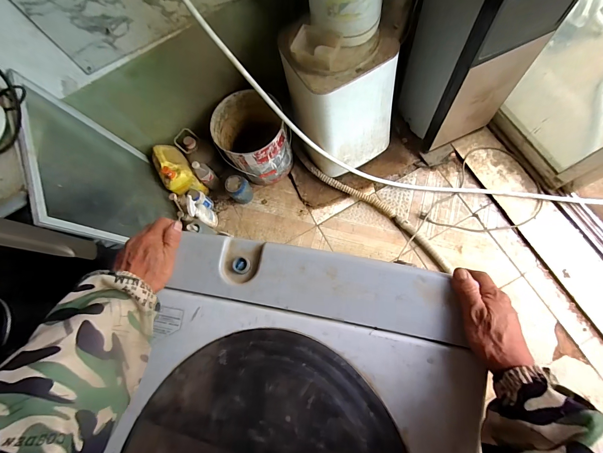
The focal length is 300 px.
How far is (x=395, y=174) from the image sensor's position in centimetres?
138.8

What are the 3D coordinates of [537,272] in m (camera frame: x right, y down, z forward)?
(0.963, 0.188, 1.224)

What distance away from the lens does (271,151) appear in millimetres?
1196

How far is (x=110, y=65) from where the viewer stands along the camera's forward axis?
928mm

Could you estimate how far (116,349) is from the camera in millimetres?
347

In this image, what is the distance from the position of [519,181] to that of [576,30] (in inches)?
30.44

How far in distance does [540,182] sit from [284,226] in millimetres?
1129

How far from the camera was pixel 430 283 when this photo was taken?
393 millimetres

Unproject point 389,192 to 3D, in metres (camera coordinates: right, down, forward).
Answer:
(0.401, -0.152, 1.363)

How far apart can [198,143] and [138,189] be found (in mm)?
311

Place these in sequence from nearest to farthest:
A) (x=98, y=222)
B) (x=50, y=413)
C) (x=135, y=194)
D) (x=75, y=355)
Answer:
(x=50, y=413), (x=75, y=355), (x=98, y=222), (x=135, y=194)

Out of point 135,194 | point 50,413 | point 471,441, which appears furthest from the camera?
point 135,194

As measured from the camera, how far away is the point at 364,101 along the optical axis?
3.440 ft

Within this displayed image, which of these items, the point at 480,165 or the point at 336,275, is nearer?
the point at 336,275

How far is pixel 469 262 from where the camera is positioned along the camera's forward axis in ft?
4.117

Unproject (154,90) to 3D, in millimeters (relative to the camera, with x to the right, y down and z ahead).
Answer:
(-531, -492, 1085)

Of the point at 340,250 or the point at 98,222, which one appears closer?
the point at 98,222

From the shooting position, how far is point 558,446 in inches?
10.16

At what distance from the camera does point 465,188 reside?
1334 millimetres

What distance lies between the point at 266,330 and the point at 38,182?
688mm

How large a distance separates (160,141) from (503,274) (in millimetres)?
1524

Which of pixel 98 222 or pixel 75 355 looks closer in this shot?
pixel 75 355

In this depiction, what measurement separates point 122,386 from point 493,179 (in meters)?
1.498
